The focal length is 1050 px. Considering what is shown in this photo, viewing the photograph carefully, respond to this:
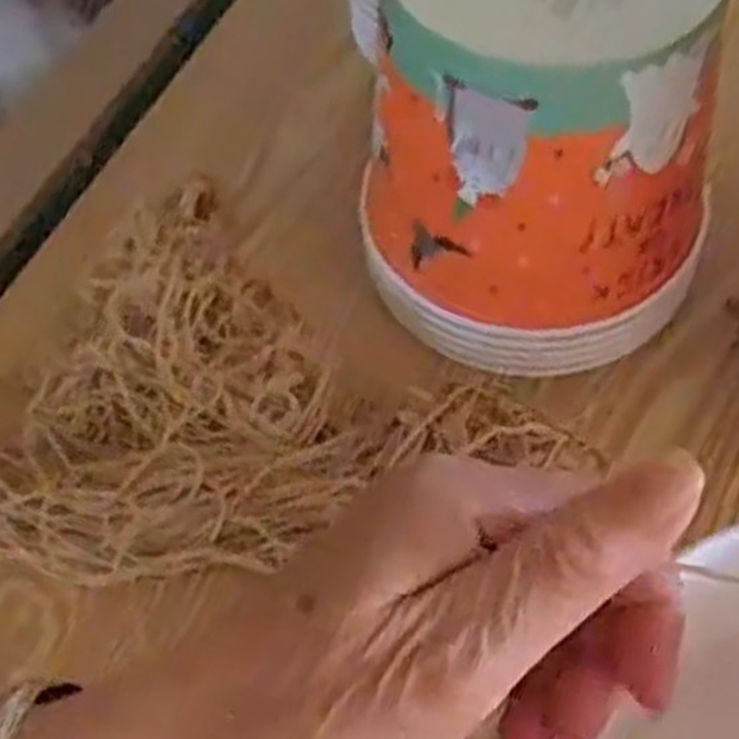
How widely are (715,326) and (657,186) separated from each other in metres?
0.111

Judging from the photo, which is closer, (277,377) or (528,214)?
(528,214)

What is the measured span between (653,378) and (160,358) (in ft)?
0.733

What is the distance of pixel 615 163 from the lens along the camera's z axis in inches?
15.59

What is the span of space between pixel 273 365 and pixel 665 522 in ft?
0.939

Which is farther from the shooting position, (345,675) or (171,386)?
(171,386)

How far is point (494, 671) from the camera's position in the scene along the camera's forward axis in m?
0.203

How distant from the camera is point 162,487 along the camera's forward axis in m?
0.445

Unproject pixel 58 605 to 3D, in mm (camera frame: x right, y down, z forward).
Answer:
(-128, 98, 439)

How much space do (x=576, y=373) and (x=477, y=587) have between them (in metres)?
0.289

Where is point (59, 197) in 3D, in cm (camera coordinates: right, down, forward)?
(-16.1, -8.9, 56.3)

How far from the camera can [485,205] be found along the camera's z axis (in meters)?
0.414

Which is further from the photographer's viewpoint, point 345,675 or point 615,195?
point 615,195

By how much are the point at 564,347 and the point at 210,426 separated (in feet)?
0.523

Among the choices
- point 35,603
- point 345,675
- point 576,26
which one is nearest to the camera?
point 345,675

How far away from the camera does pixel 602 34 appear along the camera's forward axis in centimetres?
37.3

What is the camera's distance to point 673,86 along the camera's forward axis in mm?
380

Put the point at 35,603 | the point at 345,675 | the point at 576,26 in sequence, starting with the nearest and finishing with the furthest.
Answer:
the point at 345,675
the point at 576,26
the point at 35,603

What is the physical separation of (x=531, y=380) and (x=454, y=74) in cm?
15.5

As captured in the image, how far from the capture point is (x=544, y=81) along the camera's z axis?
36.7cm

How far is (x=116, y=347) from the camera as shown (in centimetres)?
46.5

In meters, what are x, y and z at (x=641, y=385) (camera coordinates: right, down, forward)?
(0.126, 0.007, 0.482)

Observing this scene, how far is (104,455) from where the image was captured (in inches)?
17.94
